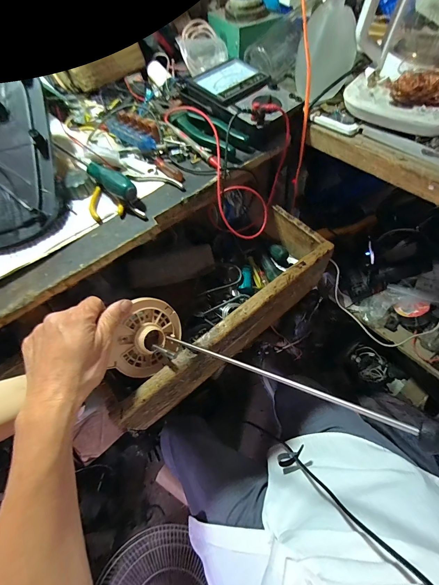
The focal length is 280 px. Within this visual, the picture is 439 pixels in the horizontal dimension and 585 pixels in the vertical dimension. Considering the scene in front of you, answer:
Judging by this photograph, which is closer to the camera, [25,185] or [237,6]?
[25,185]

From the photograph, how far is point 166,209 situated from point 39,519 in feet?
1.133

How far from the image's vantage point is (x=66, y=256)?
35.5cm

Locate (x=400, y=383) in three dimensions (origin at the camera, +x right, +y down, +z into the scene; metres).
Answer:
(0.502, 0.252, 0.772)

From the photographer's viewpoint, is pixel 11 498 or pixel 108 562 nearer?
pixel 11 498

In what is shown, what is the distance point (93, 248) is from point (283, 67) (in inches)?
19.53

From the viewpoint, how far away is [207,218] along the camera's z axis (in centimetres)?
55.7

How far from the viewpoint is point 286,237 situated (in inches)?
19.91

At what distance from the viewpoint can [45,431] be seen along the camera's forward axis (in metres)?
0.247

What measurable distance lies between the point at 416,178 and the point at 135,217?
38.9 centimetres

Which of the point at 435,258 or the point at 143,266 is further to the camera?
the point at 435,258

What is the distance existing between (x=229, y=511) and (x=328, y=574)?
0.207 m

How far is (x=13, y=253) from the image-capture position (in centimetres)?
36.0

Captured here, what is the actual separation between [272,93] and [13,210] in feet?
1.385

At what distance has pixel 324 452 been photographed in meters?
0.481

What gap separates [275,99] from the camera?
1.435 feet

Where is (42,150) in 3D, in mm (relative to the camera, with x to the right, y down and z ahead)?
(-240, -192, 378)

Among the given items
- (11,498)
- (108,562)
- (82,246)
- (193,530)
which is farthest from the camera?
(108,562)

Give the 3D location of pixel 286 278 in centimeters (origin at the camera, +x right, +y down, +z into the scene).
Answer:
(9.8, -2.0, 41.1)

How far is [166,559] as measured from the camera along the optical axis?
2.570 ft

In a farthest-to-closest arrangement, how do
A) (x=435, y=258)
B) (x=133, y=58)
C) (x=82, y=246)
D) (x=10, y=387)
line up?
1. (x=435, y=258)
2. (x=133, y=58)
3. (x=82, y=246)
4. (x=10, y=387)

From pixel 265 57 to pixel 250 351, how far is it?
88.3 cm

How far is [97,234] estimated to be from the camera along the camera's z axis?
0.370 meters
